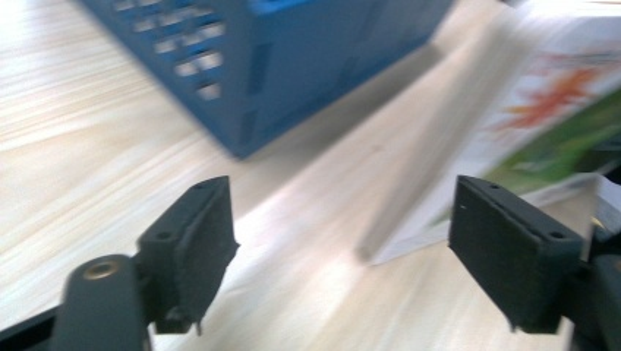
closer: the point at (569,186) or the point at (218,322): the point at (218,322)
more remote of the point at (309,130) and the point at (339,34): the point at (309,130)
distance camera to the point at (238,303): 0.14m
the point at (113,70) vs the point at (188,237) nearer: the point at (188,237)
